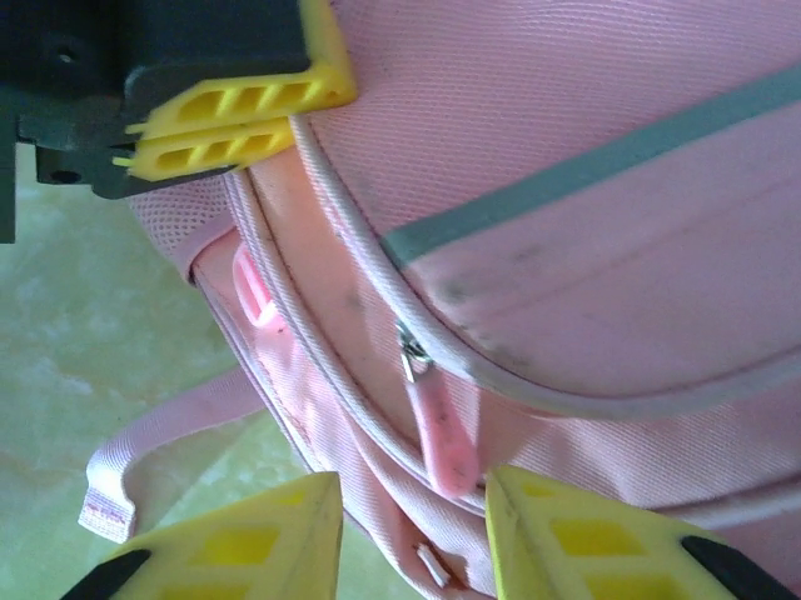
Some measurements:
required lateral move for the loose pink strap at pixel (150, 438):
left
the loose pink strap at pixel (150, 438) depth along approach from the gripper tips:
93 mm
